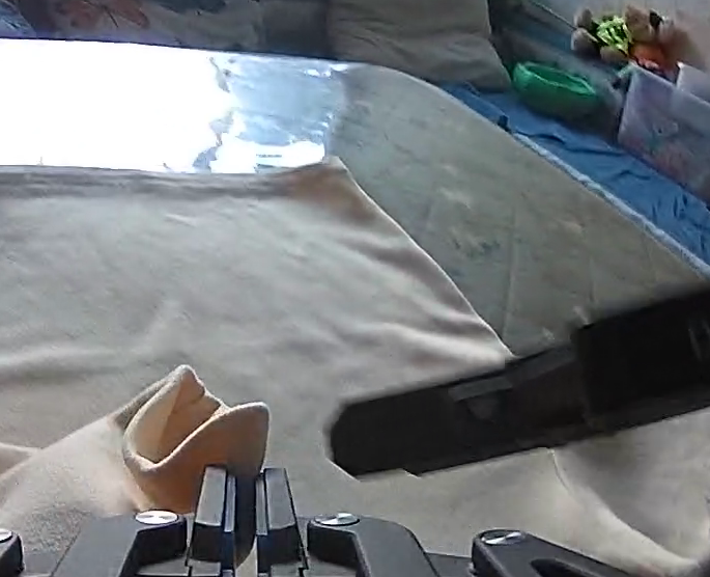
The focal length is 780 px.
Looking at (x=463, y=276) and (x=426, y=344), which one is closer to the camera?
(x=426, y=344)

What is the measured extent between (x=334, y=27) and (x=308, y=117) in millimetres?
1723

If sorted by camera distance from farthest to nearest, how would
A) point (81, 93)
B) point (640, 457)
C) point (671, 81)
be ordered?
point (671, 81) > point (81, 93) > point (640, 457)

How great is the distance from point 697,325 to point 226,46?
1.926m

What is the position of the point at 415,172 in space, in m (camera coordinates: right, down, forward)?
(0.042, -0.080, 0.532)

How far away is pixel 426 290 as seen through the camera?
1.204 feet

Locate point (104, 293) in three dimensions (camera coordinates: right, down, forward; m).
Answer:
(-0.098, 0.002, 0.294)

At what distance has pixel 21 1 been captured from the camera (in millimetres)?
1608

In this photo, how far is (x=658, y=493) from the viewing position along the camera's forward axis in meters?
0.289

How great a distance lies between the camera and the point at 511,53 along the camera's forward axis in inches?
99.42

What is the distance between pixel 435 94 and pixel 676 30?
6.180ft

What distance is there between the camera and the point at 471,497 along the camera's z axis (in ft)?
0.833

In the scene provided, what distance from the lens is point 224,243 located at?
0.354 m

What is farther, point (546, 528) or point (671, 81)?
point (671, 81)

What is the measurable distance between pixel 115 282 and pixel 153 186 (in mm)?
96

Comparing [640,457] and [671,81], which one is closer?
[640,457]

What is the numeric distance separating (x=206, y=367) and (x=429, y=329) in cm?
10.7

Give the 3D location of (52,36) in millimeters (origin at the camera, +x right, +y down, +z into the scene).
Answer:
(-690, -592, 1637)

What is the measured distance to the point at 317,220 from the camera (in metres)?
0.402

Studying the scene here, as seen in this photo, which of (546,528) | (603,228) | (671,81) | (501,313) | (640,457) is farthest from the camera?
(671,81)

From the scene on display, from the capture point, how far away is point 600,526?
24.4 cm

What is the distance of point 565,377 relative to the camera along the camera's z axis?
14.6cm

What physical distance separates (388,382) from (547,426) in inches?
5.96
